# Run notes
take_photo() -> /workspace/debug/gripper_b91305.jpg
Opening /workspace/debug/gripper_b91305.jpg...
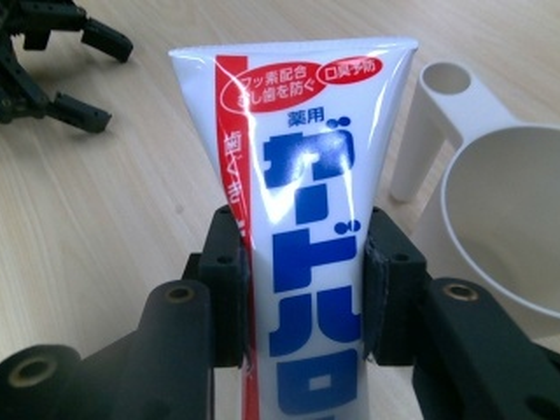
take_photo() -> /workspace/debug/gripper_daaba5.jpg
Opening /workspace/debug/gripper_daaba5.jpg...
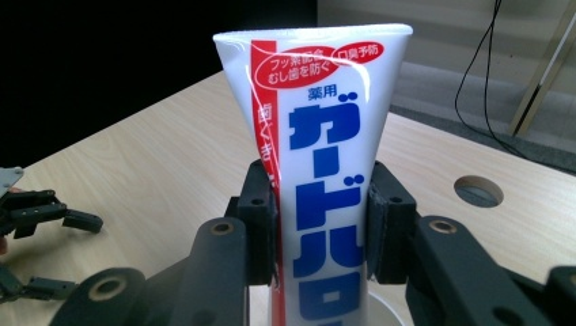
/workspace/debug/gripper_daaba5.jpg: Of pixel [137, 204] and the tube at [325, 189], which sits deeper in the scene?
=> pixel [137, 204]
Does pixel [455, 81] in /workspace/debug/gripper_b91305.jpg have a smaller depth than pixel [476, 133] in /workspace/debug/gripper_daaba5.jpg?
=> yes
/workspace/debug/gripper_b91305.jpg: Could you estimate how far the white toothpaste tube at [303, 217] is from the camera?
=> about 0.085 meters
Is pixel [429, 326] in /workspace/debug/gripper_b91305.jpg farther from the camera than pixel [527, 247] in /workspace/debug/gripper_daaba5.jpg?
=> no
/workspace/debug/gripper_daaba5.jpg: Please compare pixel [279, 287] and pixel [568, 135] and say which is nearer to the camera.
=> pixel [279, 287]
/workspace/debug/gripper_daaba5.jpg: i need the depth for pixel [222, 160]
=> about 0.439 meters
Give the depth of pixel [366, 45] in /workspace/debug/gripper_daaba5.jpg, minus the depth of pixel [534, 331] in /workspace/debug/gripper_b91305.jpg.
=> -0.054 meters
